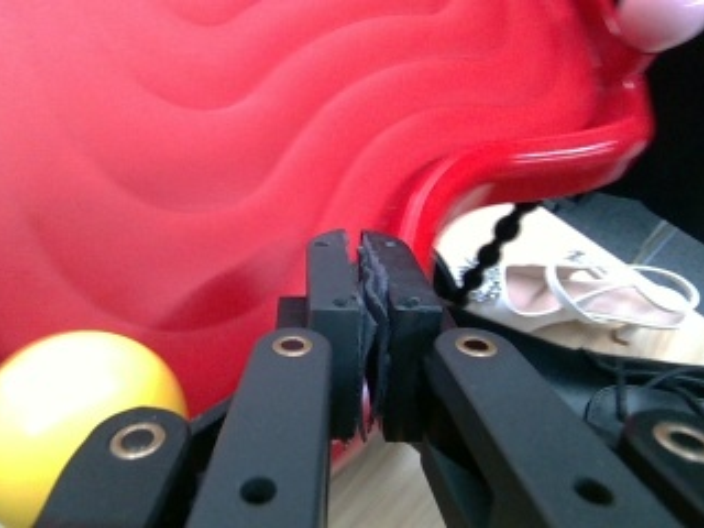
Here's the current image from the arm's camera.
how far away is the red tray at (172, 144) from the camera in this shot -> ~12.0 cm.
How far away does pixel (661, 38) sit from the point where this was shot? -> ~18.9 cm.
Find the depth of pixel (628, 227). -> ~159.9 cm.
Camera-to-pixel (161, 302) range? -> ~11.8 cm.
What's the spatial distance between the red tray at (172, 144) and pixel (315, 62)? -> ~5.4 cm.
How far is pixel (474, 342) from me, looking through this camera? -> ~7.6 cm.
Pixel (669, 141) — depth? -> ~120.1 cm.
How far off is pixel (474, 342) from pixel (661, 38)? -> ~17.7 cm.
